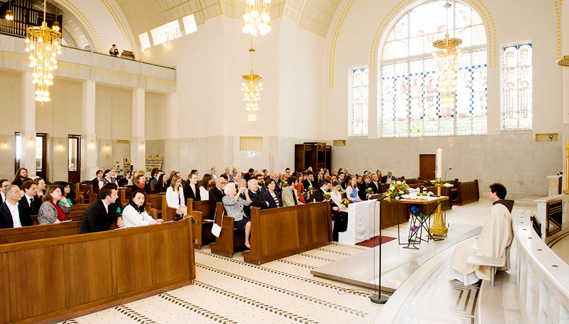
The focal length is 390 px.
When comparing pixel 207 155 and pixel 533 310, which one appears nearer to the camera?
pixel 533 310

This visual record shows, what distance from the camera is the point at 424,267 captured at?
5.83m

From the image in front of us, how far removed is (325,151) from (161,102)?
9.27m

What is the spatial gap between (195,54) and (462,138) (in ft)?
42.8

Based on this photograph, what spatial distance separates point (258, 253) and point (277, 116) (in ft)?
41.0

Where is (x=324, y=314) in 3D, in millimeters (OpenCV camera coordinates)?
(442, 1691, 4348)

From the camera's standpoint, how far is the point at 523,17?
15.5m

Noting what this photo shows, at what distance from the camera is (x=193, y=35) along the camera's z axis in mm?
19359

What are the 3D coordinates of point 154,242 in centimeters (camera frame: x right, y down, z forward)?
(-165, 102, 495)

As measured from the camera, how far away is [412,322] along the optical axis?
3.88m

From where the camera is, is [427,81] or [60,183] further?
[427,81]

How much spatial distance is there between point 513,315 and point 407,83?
1636 cm

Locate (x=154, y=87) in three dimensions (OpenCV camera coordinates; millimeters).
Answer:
(-6397, -3667, 19219)

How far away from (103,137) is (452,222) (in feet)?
57.2

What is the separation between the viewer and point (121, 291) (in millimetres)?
4602

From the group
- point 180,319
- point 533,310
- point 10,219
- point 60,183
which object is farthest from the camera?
point 60,183

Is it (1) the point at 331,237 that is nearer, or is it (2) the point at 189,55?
(1) the point at 331,237

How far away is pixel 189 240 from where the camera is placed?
538 centimetres

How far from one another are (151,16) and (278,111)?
8.79m

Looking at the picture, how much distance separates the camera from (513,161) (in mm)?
15883

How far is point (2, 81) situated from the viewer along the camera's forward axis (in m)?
17.1

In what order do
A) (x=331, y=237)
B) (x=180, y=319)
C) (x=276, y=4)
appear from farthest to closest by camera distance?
1. (x=276, y=4)
2. (x=331, y=237)
3. (x=180, y=319)

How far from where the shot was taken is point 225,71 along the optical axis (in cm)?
1798
